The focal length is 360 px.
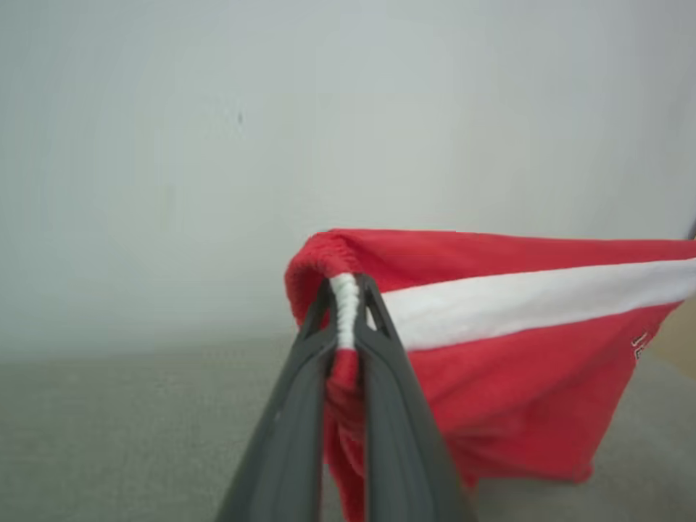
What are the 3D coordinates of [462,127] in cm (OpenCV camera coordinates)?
(19.6, -22.8, 60.6)

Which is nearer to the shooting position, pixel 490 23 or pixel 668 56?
pixel 490 23

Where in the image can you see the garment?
(513, 348)

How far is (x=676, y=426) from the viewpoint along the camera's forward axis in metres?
0.401

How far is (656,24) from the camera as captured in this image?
61.8cm

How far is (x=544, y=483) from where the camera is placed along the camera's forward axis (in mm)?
283

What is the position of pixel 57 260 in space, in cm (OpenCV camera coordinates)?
(-35.7, 0.0, 41.9)

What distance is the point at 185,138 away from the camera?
43.7 centimetres

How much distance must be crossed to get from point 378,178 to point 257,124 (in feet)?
0.714

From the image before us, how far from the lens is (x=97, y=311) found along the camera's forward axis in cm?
46.5

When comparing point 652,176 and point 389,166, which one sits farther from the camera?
point 652,176

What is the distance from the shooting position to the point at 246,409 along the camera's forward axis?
278 mm

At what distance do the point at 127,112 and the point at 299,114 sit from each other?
0.214 m

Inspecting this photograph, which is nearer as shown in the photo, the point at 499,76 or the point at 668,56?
the point at 499,76

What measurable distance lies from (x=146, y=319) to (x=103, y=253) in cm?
10.3

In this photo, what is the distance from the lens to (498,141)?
0.622 meters

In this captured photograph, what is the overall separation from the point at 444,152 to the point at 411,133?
0.247 feet

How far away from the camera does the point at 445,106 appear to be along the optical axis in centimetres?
58.5
